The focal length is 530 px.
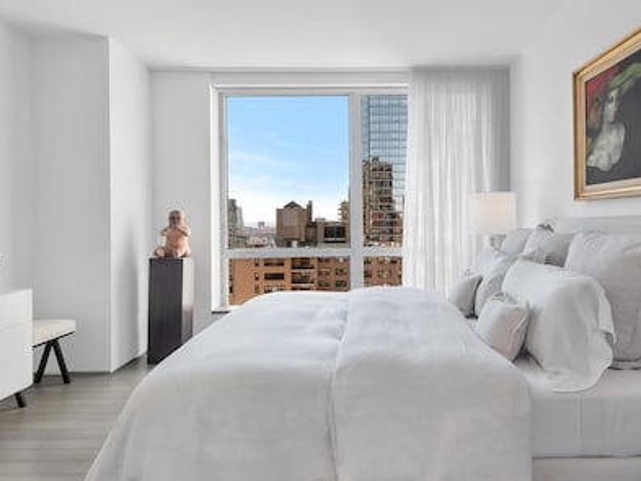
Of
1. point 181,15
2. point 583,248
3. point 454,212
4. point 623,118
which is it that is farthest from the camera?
point 454,212

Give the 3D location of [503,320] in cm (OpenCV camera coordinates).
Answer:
(67, 29, 189)

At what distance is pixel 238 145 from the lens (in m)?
5.22

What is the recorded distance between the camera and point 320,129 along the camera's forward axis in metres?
5.14

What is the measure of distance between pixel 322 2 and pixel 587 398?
2718 mm

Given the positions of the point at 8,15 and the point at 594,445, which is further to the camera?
the point at 8,15

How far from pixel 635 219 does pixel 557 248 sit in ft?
1.19

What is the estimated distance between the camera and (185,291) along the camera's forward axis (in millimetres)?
4440

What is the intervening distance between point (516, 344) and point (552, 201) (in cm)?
210

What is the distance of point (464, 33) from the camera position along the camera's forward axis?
379 cm

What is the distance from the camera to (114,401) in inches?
137

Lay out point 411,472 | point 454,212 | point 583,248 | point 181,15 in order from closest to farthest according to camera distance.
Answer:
point 411,472 → point 583,248 → point 181,15 → point 454,212

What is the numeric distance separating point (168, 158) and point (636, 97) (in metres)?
3.83

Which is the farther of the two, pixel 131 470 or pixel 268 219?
pixel 268 219

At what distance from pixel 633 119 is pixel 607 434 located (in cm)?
160

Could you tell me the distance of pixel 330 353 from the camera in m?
1.90

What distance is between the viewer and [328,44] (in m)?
4.07

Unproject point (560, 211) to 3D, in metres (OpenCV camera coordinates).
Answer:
(1.64, -0.20, 3.47)

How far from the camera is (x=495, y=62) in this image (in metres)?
4.50

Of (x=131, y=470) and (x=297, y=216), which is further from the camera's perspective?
(x=297, y=216)

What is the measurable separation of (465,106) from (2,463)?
414cm

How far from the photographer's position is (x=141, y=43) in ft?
13.6

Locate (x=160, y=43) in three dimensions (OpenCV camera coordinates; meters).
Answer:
(-1.22, -1.53, 4.14)
